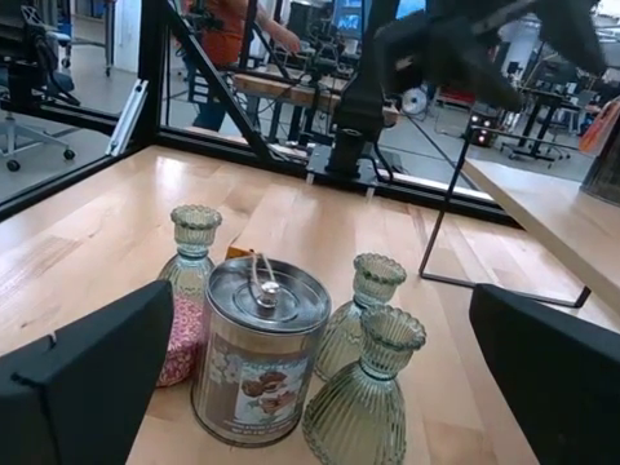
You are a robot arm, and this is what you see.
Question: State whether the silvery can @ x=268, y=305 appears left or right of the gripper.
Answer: Left.

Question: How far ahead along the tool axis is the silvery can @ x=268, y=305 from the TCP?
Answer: 10.6 centimetres.

